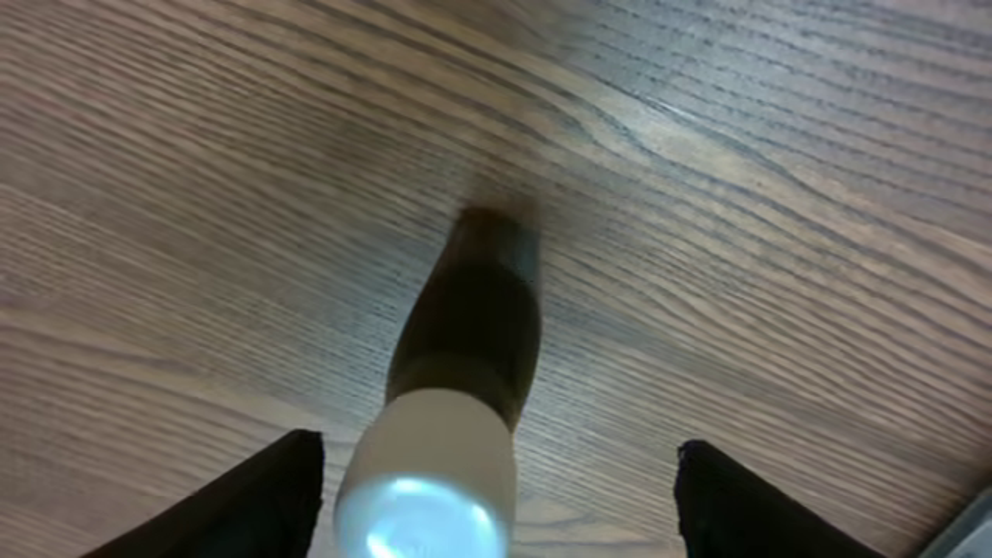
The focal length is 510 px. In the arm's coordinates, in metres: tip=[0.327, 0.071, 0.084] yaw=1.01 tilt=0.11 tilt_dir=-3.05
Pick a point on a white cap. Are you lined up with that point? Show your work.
White cap: at (428, 485)
Spot straight below the gripper: (492, 458)
Error right in the picture ≈ -0.008 m
Error up in the picture ≈ 0.010 m, ignoring height (the point only appears below the landing spot because of the viewpoint)
Picture right, in the arm's axes = (cos(yaw), sin(yaw)) = (cos(1.01), sin(1.01)) = (0.532, 0.847)
Picture up, in the arm's axes = (-sin(yaw), cos(yaw)) = (-0.847, 0.532)
Move = error right * picture right + error up * picture up = -0.008 * (0.532, 0.847) + 0.010 * (-0.847, 0.532) = (-0.013, -0.001) m
New position = tip + move = (0.327, 0.071) + (-0.013, -0.001) = (0.314, 0.070) m
Length of the move = sqrt((-0.013)^2 + (-0.001)^2) = 0.013 m
Lined up (within 0.02 m)? 0.013 < 0.02, so yes
